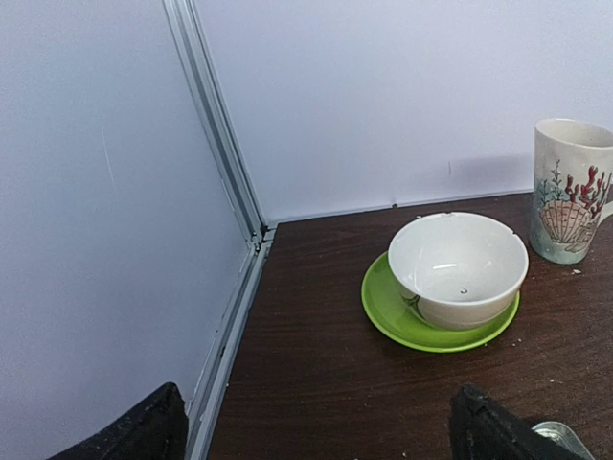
Question: Would the white bowl near (458, 264) need to move right or left in this photo to end up aligned with the gripper?
Answer: left

Question: Looking at the picture, is the shell-print mug down or up from the green saucer near (388, 311)? Just say which.
Answer: up

Question: In this photo, which way must the shell-print mug travel vertically to reach the white bowl near (458, 264): up or down?
Answer: down

Question: Left or right in the image: which way should the green saucer near (388, 311) be moved to line up with the gripper?
Answer: left

Question: Toward which side of the image, left or right, must the shell-print mug move to be horizontally centred?
Answer: left

